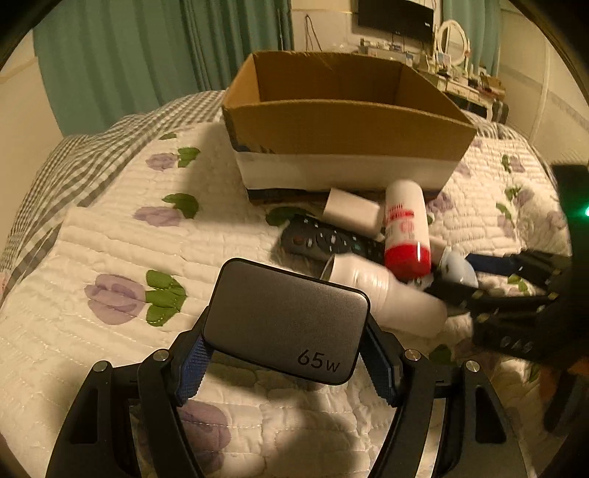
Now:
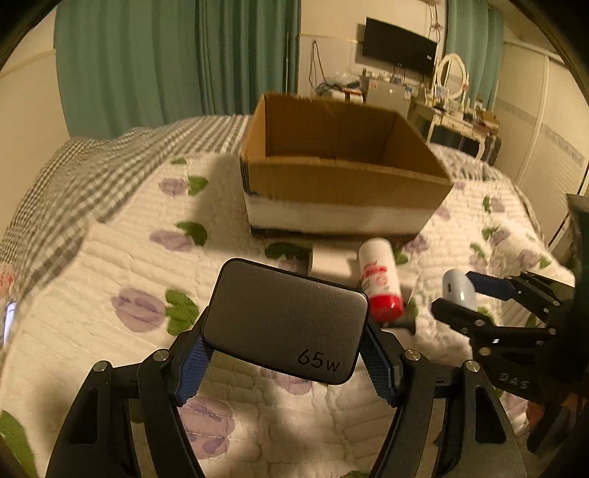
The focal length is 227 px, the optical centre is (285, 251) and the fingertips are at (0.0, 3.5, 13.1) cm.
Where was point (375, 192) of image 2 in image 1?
[388, 137]
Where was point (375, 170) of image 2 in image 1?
[386, 108]
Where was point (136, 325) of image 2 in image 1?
[110, 316]
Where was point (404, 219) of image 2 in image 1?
[425, 170]
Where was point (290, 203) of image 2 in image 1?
[289, 156]
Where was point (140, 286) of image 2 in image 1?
[118, 270]
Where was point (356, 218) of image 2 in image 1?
[368, 170]
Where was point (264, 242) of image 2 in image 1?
[265, 208]
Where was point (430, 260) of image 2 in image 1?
[457, 220]
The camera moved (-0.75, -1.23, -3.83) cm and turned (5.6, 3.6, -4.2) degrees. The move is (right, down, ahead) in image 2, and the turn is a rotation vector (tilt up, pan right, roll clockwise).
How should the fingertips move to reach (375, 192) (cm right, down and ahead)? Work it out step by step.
In image 1: (388, 137)
Lens distortion: too large to triangulate
Depth by eye ≈ 19.1 cm
Right of the camera ≈ 8.3 cm
Down from the camera ≈ -5.5 cm
From the fingertips = (right, down, depth) - fingertips = (8.3, -5.5, 19.1) - (0.0, 3.5, 13.1) = (8.3, -9.0, 6.0) cm
Between the fingers? no
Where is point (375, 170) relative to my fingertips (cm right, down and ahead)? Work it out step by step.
In image 1: (386, 108)
Lens distortion: too large to triangulate
Depth by eye ≈ 17.4 cm
Right of the camera ≈ 7.7 cm
Down from the camera ≈ -7.0 cm
From the fingertips = (right, down, depth) - fingertips = (7.7, -7.0, 17.4) - (0.0, 3.5, 13.1) = (7.7, -10.5, 4.3) cm
Between the fingers? no
